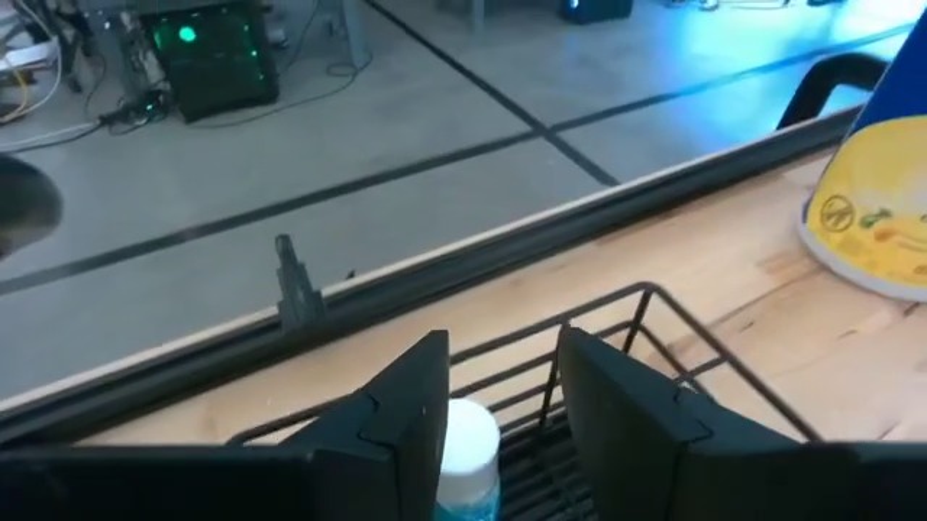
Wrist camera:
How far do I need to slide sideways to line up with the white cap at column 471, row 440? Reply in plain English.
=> Taken left-right from the claw, the white cap at column 471, row 440 is located 9 millimetres left.
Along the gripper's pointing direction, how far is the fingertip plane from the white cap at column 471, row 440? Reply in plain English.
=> Ignoring sideways offset, the white cap at column 471, row 440 is ahead of the fingertips along the gripper's axis by 7 millimetres.
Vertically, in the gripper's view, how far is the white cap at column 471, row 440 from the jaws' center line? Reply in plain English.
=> The up/down move of the end effector in its own frame that lines it up with the white cap at column 471, row 440 is 33 millimetres down.
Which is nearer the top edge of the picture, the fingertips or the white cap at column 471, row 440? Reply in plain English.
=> The fingertips are closer to the top edge than the white cap at column 471, row 440.
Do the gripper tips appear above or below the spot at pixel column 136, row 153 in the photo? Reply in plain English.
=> The gripper tips appear below the spot at pixel column 136, row 153 in the photo.
